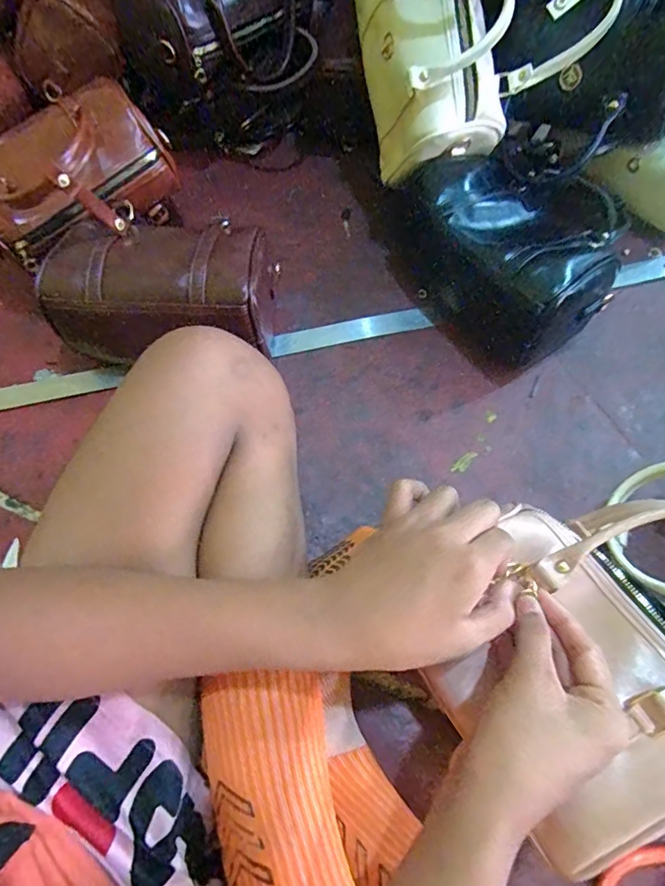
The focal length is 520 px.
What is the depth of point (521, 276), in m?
0.525
